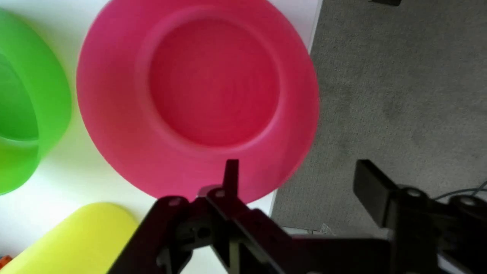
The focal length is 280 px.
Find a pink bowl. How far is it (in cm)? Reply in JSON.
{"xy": [214, 84], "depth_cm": 17.9}
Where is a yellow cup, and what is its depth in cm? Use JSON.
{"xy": [80, 242], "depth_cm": 18.1}
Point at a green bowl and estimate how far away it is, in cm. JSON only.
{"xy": [46, 99], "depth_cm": 15.7}
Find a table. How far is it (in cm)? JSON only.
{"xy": [70, 180], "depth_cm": 21.8}
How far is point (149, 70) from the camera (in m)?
0.178
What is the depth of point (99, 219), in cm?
20.4
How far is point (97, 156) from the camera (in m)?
0.207
